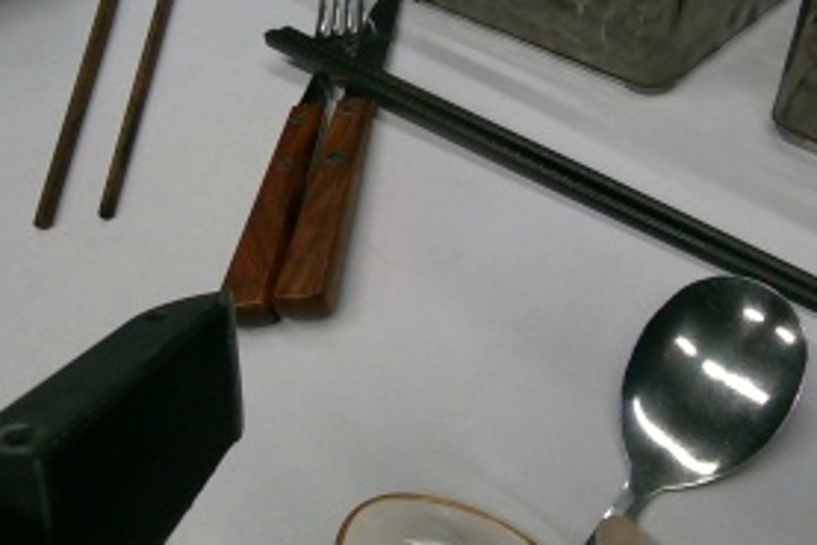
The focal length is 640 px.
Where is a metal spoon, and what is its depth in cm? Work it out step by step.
Location: (718, 363)
Endpoints: (699, 484), (727, 277)
Apparent size = √((727 - 699)² + (484 - 277)²) = 209 px
True size ≈ 4.7 cm
Depth = focal length × true size / apparent size = 640 × 4.7 / 209 = 14.4 cm
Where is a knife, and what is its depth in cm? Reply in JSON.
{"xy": [308, 281], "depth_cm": 17.4}
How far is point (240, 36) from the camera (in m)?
0.303
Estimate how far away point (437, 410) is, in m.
0.158
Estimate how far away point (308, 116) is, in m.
0.232
